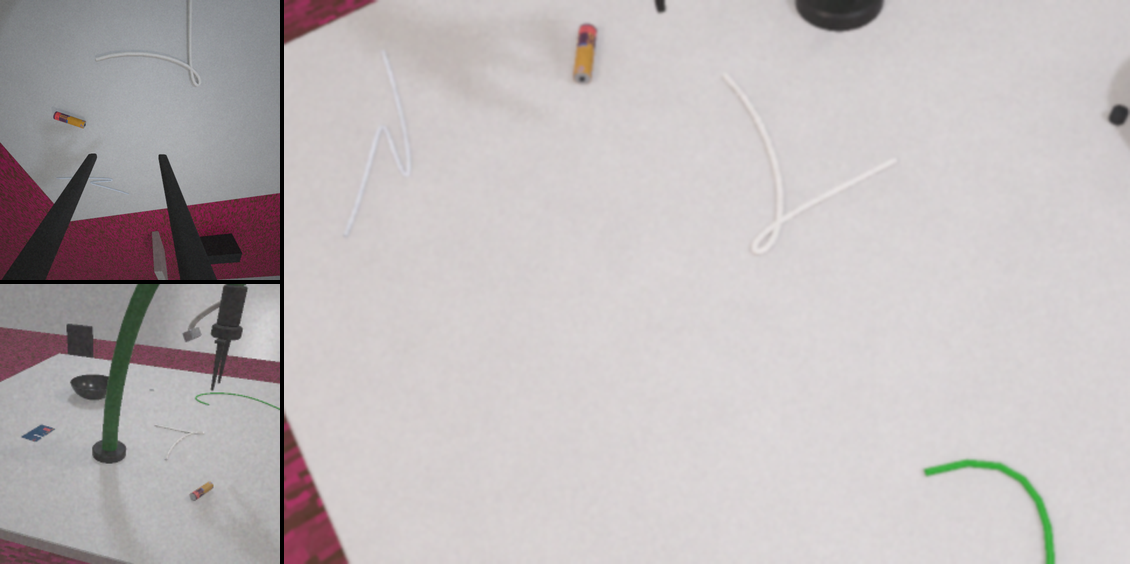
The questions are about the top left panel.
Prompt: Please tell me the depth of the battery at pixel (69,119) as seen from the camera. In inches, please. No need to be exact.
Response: 12 in

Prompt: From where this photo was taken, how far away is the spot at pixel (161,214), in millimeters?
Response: 1833 mm

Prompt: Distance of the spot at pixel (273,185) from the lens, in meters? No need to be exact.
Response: 0.42 m

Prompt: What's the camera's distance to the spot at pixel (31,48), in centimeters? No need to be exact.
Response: 25 cm

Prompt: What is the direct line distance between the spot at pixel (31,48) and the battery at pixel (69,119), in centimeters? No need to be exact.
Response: 14 cm

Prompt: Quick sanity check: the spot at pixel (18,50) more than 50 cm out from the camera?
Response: no

